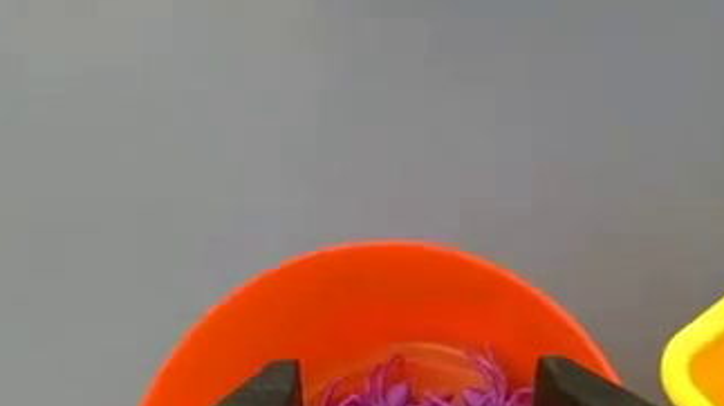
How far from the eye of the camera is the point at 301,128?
9.89 inches

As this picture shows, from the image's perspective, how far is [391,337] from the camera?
19.3 centimetres

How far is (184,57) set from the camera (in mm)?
286

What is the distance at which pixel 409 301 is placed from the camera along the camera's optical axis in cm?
18.3

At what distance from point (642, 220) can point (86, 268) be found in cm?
18.3

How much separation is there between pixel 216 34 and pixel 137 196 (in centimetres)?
7.0

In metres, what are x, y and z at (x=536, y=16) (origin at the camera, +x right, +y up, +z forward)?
(0.055, 0.058, 0.240)

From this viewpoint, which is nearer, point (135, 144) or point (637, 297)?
point (637, 297)

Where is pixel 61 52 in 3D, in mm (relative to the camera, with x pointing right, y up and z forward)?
(-127, 63, 314)

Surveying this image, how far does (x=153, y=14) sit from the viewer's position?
0.995 feet

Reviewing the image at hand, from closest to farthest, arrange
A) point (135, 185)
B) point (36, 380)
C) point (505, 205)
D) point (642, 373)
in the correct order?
point (642, 373), point (505, 205), point (36, 380), point (135, 185)

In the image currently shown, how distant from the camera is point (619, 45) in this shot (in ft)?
0.739

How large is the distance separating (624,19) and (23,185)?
225 mm

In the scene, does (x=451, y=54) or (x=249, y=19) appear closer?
(x=451, y=54)

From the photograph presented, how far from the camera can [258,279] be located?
0.579ft

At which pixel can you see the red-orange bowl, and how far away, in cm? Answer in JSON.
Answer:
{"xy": [305, 312], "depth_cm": 18.5}

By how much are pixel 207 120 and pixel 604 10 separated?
13.8 cm

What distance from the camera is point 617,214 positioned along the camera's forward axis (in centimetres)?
20.1
